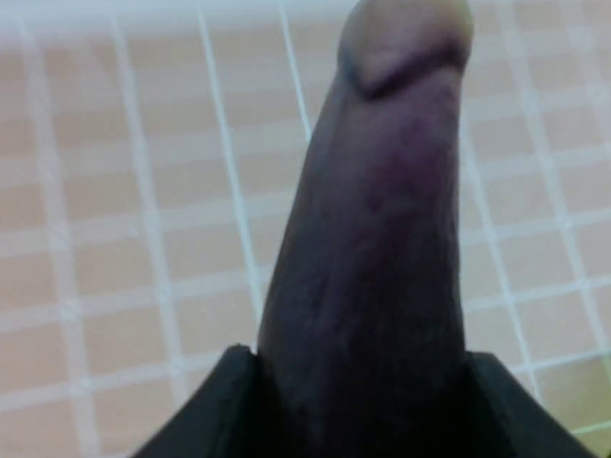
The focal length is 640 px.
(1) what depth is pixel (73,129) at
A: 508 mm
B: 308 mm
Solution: B
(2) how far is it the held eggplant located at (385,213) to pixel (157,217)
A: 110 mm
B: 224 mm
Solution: B
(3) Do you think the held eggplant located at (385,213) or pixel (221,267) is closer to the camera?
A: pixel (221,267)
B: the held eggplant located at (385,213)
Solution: B
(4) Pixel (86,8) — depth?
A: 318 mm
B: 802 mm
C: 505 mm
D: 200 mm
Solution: A
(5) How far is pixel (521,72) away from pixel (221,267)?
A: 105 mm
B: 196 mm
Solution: B
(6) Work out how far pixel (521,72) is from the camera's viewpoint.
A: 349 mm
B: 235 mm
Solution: A
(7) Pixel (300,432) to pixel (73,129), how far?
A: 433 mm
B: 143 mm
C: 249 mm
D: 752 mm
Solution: C
